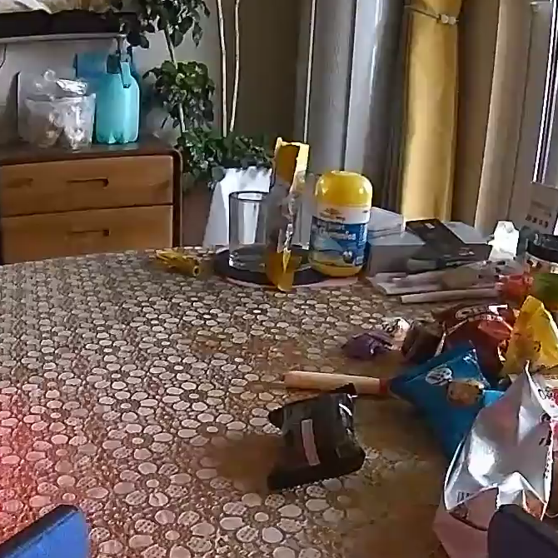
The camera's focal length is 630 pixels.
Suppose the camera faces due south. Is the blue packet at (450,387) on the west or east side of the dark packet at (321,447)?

west

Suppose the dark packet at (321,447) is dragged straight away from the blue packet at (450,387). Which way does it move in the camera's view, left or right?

left

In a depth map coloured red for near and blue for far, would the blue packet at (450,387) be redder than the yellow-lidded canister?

yes

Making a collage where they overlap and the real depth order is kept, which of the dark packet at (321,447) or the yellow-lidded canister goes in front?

the dark packet

